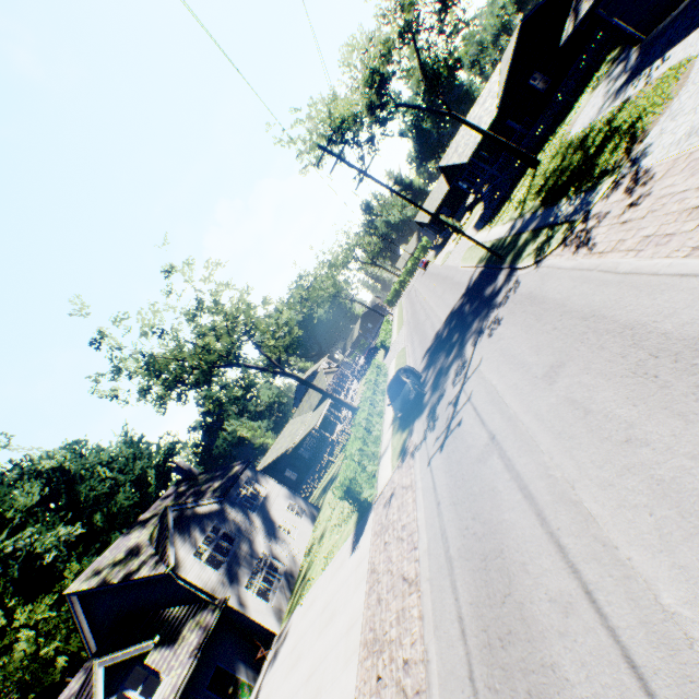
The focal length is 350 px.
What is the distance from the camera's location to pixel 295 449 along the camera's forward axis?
133ft

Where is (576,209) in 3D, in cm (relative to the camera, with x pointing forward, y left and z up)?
(1354, -878, 544)

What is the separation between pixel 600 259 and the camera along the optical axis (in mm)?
9930

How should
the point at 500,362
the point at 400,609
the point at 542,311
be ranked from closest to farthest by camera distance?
the point at 400,609 < the point at 542,311 < the point at 500,362

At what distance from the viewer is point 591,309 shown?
29.4ft

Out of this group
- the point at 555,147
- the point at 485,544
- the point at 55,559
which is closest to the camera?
the point at 485,544

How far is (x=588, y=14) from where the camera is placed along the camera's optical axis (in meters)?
18.8

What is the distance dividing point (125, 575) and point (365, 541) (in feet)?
47.8

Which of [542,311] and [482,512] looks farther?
[542,311]

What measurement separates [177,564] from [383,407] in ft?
52.5

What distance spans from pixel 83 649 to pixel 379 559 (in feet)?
150

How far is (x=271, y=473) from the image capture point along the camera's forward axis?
42.5m

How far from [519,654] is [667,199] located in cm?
1032

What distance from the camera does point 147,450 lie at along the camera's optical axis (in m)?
54.9

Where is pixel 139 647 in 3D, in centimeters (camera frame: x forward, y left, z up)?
(1517, 913, -1292)

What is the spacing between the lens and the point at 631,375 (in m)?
6.55

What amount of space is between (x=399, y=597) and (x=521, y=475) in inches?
197

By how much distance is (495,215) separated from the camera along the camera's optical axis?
2812cm

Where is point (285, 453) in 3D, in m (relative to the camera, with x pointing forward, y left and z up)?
(41.56, 7.60, -12.40)

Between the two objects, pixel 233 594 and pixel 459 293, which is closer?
pixel 233 594

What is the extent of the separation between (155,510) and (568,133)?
38308 millimetres

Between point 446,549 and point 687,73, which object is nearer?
point 446,549

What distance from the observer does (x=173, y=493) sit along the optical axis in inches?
1097
